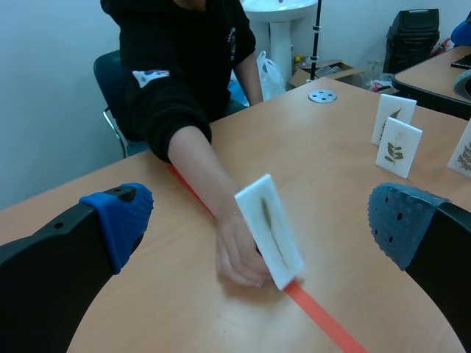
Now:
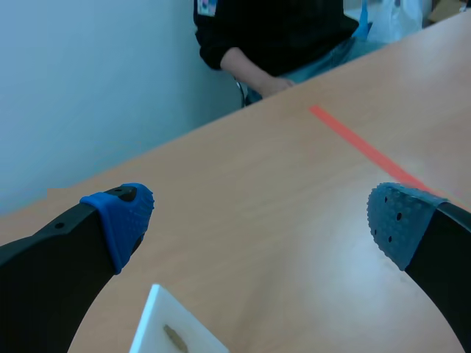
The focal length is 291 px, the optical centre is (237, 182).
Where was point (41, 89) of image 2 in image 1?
out of view
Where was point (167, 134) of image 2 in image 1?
[36, 186]
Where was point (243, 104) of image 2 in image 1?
[123, 155]
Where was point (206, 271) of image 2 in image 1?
hidden
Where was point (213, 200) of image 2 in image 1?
hidden
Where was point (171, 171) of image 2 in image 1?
[22, 233]
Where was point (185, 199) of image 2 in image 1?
hidden
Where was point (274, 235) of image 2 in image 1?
[118, 288]
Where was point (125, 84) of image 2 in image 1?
out of view
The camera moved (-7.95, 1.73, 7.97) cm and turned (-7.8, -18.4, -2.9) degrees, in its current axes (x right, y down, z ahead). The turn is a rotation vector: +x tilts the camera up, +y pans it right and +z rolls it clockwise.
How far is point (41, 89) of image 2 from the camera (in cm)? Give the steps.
Match in image 1: out of view, so can't triangulate
Depth by eye ≈ 70.4 cm
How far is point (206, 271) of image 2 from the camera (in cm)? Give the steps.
Match in image 1: hidden, so can't triangulate
Depth by eye ≈ 34.8 cm
